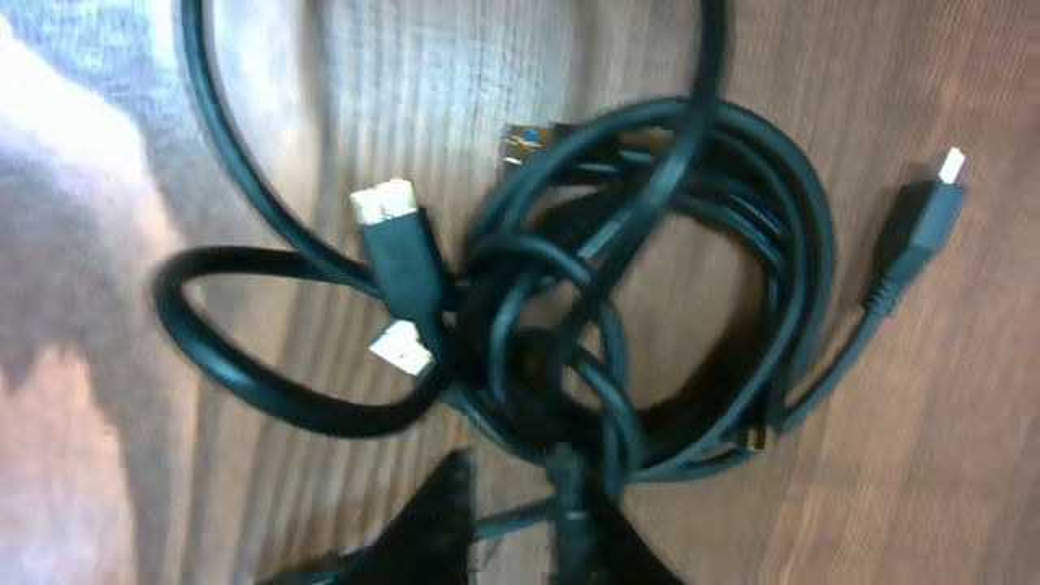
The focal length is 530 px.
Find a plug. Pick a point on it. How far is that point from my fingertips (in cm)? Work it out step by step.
Where the fingertips would meet: pixel (515, 480), depth ≈ 9.5 cm
Plug: pixel (927, 210), depth ≈ 16.4 cm
Ahead = object depth - fingertip depth = 16.4 - 9.5 = 6.9 cm
Right of the fingertips ≈ 12.8 cm
Down from the fingertips ≈ -6.0 cm
Total distance = √(ahead² + right² + down²) = √(6.9² + 12.8² + (-6.0)²) = 15.7 cm
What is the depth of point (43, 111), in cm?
13.0
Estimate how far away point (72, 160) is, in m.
0.133
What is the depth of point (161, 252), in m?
0.141
